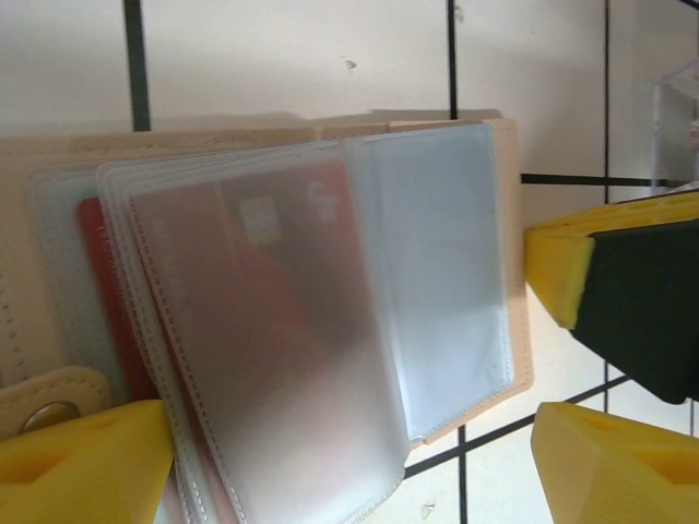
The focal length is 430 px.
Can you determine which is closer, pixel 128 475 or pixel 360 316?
pixel 128 475

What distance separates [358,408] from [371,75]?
3.80 inches

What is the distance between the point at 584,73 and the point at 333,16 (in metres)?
0.128

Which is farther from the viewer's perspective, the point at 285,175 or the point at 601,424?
the point at 285,175

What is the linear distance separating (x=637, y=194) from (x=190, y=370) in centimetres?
23.0

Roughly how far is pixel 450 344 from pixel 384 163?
0.063 m

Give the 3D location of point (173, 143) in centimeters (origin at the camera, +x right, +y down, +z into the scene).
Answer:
(-4.1, -2.9, 10.2)

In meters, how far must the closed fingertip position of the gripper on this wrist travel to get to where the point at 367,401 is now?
0.021

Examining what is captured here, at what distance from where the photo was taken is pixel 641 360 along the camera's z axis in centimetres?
13.1

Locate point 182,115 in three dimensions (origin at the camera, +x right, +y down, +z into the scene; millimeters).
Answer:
(-39, -36, 103)

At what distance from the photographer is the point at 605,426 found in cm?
7.8

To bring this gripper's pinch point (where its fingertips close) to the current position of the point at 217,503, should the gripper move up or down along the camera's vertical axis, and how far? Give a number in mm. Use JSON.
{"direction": "down", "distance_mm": 17}

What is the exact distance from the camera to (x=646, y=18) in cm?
21.3

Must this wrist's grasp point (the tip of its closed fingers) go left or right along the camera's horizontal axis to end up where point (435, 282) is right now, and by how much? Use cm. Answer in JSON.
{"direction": "right", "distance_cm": 2.7}

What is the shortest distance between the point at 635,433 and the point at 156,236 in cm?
9.3

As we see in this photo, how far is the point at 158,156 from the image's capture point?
0.098 metres

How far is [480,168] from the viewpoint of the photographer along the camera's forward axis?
147mm

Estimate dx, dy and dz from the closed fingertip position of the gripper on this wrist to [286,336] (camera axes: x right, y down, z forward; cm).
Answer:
(-1.5, -1.8, 0.3)

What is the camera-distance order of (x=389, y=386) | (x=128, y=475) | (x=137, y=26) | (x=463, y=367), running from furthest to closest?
(x=463, y=367) → (x=389, y=386) → (x=137, y=26) → (x=128, y=475)

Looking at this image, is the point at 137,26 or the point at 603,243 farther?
the point at 603,243

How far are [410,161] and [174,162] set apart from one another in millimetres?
69

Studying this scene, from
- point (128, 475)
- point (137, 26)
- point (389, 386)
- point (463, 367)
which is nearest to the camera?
point (128, 475)

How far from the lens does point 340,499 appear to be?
10.8 cm

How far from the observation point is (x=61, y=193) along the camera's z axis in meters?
0.090

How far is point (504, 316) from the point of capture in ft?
0.526

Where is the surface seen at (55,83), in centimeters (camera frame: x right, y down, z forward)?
(-6.1, -3.8, 8.9)

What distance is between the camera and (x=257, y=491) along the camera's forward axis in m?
0.093
